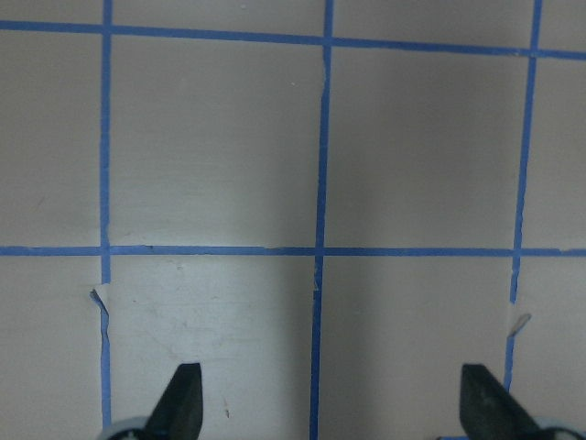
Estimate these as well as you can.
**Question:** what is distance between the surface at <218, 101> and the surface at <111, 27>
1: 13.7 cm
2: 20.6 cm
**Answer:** 1

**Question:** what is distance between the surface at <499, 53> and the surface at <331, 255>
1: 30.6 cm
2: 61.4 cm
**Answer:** 1

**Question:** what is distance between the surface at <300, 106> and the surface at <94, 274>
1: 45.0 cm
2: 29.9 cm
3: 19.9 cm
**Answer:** 2

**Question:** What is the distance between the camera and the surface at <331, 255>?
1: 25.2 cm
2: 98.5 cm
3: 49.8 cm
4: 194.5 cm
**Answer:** 3

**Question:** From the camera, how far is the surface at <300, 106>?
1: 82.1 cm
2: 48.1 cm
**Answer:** 2

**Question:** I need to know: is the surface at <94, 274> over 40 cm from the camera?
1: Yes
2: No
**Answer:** 1

